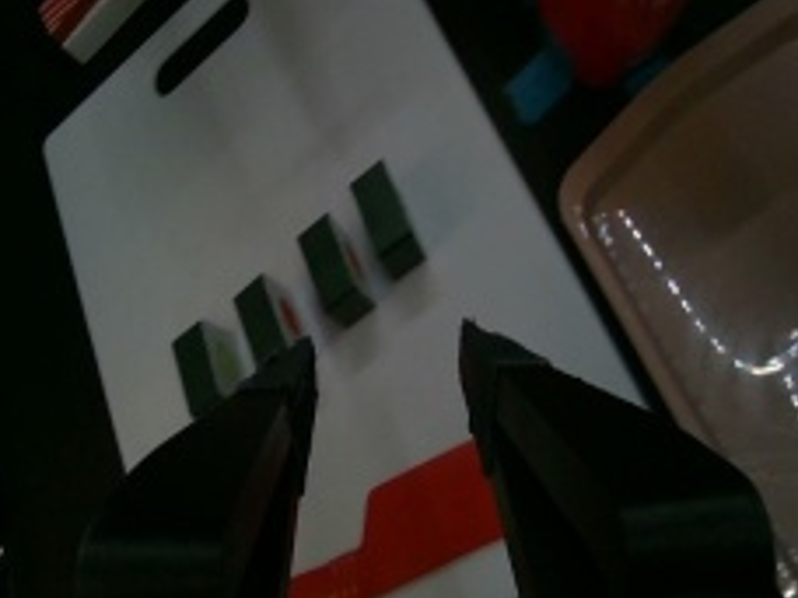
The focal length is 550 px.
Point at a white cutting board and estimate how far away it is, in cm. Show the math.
Position in the image: (173, 204)
Edges: (95, 346), (491, 129)
Size in pixels = √((491 − 95)² + (346 − 129)²) = 452 px
Real size ≈ 28.1 cm
Depth = focal length × real size / size in pixels = 550 × 28.1 / 452 = 34.2 cm
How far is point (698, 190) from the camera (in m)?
0.277
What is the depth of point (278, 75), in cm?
37.2
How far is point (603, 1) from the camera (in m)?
0.233
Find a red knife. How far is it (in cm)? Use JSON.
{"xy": [442, 508], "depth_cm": 28.5}
